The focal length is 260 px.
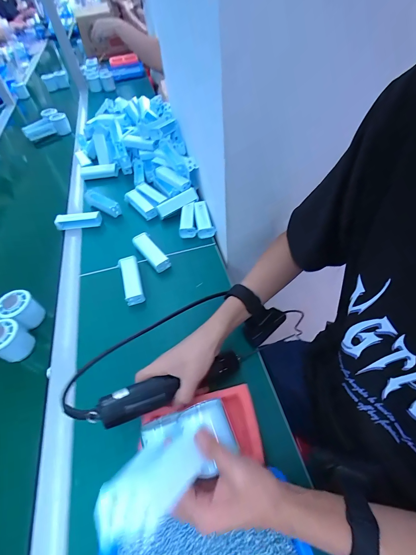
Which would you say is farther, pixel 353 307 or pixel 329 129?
pixel 329 129

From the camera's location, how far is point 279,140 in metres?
0.560

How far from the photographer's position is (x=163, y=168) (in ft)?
2.257

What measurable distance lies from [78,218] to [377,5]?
0.705m

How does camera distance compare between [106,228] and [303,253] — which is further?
[106,228]

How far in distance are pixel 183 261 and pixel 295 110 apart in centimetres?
37.2

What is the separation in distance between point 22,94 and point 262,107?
69.42 inches

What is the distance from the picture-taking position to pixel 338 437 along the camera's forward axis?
1.292 feet

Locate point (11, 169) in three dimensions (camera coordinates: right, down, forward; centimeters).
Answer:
(-90.1, -49.4, 120.6)

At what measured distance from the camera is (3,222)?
1311mm

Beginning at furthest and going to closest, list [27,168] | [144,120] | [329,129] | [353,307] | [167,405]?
[27,168]
[144,120]
[329,129]
[167,405]
[353,307]

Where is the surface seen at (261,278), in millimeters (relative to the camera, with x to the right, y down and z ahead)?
(85, 2, 412)

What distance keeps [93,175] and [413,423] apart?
886mm

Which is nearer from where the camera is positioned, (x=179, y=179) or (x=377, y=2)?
(x=377, y=2)

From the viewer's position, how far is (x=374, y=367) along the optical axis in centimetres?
30.7

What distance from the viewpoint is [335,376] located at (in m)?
0.427

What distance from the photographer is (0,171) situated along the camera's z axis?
45.35 inches

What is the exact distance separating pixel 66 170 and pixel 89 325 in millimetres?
1086

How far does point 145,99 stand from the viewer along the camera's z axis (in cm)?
94.4

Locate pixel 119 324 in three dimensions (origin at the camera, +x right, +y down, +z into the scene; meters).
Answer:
(-0.191, 0.101, 0.569)

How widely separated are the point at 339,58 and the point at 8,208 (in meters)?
1.453

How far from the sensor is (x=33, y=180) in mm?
1308

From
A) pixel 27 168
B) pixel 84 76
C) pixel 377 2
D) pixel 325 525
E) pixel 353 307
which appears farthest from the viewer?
pixel 84 76
